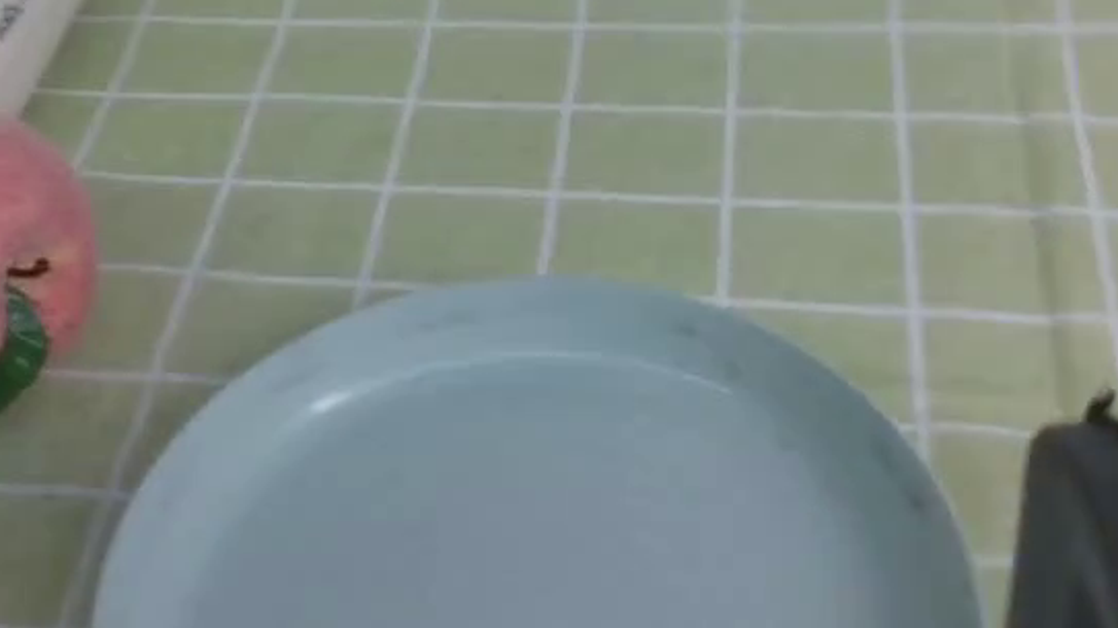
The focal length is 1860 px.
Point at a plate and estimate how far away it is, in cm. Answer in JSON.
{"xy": [540, 567], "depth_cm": 42.3}
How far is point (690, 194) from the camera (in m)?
0.522
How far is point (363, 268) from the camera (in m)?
0.514
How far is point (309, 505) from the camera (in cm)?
44.4
